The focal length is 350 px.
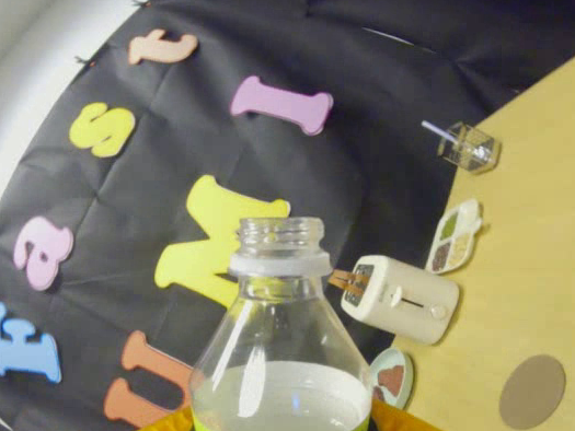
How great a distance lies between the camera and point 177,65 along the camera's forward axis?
107.9 cm

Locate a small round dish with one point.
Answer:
(393,375)

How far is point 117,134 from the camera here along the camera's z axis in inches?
40.59

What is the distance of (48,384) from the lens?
2.618 feet

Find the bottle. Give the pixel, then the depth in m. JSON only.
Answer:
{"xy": [280, 404], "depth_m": 0.088}

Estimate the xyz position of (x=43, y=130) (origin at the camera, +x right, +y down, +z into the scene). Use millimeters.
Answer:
(-923, -410, 1077)

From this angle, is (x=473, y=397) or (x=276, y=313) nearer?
(x=276, y=313)

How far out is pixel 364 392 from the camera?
0.322ft

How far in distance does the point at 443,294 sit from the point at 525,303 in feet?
0.49

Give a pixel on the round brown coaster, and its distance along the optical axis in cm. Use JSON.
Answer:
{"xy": [532, 392], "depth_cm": 28.4}

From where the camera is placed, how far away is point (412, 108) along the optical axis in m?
0.96

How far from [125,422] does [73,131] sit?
1.10 m

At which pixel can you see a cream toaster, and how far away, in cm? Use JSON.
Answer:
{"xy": [400, 298], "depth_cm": 52.6}

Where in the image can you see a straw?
(439,131)

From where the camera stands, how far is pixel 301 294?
0.352 ft

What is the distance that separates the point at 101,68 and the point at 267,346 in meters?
1.45

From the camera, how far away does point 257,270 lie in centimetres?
10.6

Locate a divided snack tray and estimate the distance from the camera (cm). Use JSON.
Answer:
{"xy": [455, 236], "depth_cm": 66.4}

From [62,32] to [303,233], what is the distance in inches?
77.03

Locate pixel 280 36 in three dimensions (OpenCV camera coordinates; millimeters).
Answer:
(-20, -716, 1071)

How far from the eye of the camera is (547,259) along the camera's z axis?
39.8 centimetres

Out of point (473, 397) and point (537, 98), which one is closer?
point (473, 397)

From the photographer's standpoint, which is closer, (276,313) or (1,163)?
(276,313)
